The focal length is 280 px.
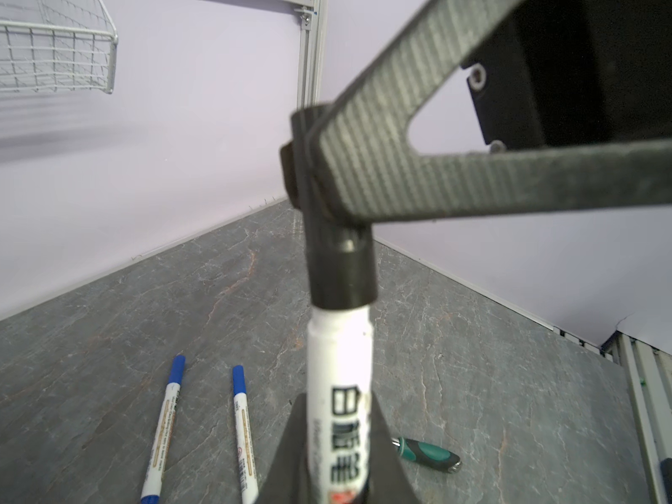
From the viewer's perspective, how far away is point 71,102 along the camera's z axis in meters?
0.359

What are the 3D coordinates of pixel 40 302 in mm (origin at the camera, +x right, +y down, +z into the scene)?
(-410, 65, 384)

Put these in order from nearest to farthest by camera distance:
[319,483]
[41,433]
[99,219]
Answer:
[319,483], [41,433], [99,219]

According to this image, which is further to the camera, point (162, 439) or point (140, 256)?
point (140, 256)

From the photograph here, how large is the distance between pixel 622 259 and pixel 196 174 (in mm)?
745

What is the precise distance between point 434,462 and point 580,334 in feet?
1.445

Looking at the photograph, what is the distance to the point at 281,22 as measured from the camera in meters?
0.555

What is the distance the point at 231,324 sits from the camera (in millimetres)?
401

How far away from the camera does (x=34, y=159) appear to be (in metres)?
0.349

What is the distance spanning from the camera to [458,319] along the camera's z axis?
475 mm

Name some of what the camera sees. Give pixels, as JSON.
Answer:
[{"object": "held pen", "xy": [339, 371]}, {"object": "black cap", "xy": [341, 270]}]

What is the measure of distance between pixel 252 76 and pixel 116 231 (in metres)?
0.364

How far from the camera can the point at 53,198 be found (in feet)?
1.236

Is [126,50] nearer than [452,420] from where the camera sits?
No

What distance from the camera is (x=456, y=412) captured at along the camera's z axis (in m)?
0.351

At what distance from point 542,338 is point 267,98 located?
0.662m

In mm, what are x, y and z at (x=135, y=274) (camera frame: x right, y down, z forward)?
(-321, 34, 446)

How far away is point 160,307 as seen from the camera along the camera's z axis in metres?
0.403
